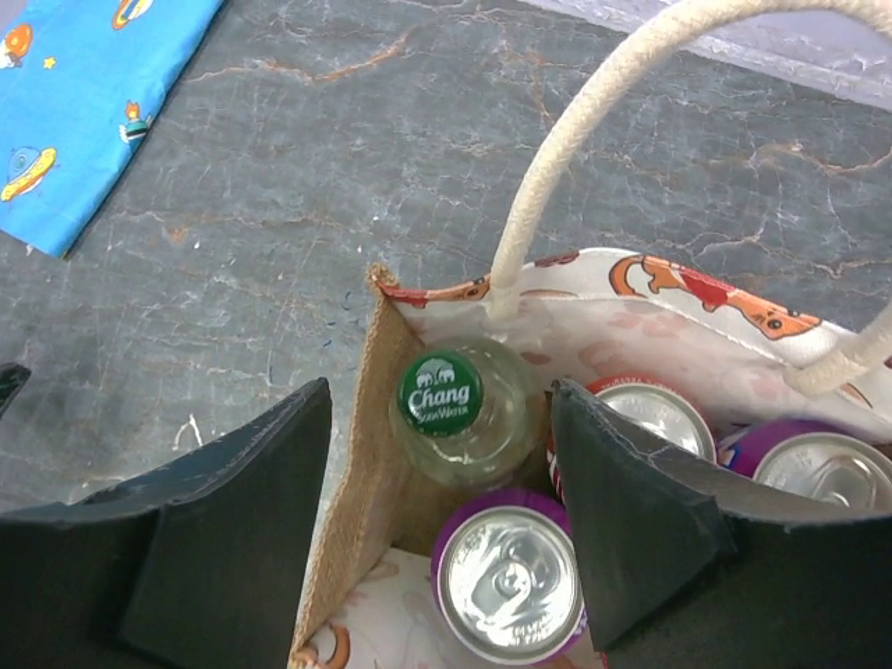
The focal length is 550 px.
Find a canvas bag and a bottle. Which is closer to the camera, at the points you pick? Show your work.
Canvas bag: pixel (590, 314), depth ≈ 21.9 cm
Bottle: pixel (468, 414), depth ≈ 16.0 cm
Depths: 16.0 < 21.9
Closer: bottle
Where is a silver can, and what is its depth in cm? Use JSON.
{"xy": [831, 467], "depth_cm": 19.0}
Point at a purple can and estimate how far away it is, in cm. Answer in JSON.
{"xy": [503, 563], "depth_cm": 19.7}
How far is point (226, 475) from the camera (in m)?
0.084
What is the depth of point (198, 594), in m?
0.071
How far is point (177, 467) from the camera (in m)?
0.089
